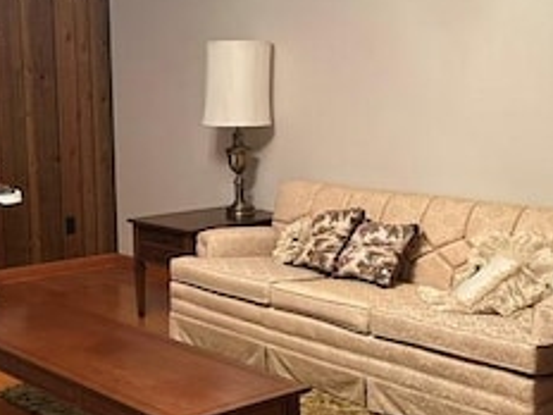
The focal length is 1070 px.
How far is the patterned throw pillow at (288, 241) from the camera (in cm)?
489.8
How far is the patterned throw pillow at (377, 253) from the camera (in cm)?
449.2
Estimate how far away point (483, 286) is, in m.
3.89
